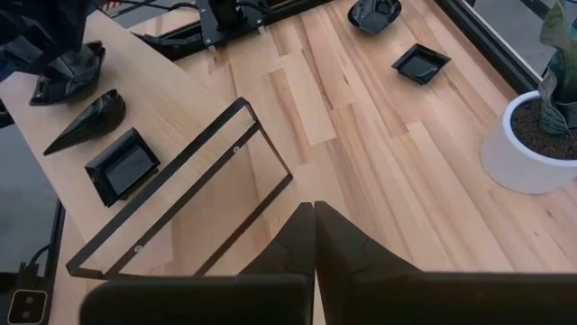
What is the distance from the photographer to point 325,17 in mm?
562

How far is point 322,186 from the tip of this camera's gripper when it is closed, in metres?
0.30

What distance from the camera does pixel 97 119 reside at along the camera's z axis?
31.6 centimetres

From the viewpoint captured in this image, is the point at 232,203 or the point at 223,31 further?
the point at 223,31

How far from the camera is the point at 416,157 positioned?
1.282ft

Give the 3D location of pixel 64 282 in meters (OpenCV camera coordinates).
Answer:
(-0.330, 0.174, 0.430)

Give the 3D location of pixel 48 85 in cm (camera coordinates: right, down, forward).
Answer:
(-29.6, -9.9, 36.0)

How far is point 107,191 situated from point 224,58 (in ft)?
1.26

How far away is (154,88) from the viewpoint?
35.1cm

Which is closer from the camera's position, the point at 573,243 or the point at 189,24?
the point at 573,243

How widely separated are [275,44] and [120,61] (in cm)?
27.9

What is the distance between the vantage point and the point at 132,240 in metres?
0.26

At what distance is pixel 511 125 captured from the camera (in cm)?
31.0

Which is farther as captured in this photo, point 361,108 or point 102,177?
point 361,108

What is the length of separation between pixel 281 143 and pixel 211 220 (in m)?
0.15

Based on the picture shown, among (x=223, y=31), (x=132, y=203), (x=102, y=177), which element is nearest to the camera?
(x=132, y=203)

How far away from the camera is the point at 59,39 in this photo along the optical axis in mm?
311

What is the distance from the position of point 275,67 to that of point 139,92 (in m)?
0.26

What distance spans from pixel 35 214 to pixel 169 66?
1.344 feet

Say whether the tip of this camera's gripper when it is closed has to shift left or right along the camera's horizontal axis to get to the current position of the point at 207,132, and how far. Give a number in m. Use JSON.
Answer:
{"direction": "left", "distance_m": 0.079}

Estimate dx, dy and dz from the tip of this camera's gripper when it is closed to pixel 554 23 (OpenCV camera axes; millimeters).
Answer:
(164, -110, 79)

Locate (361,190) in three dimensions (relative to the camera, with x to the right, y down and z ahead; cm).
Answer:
(9.9, 3.5, 38.7)

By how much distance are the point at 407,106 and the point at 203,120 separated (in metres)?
0.29

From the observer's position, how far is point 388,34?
50.4 centimetres

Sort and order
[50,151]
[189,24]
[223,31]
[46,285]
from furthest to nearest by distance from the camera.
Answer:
[189,24] > [223,31] > [46,285] > [50,151]

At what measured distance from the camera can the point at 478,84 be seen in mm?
420

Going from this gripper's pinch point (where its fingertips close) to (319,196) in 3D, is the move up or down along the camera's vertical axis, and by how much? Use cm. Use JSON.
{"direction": "down", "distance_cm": 2.4}
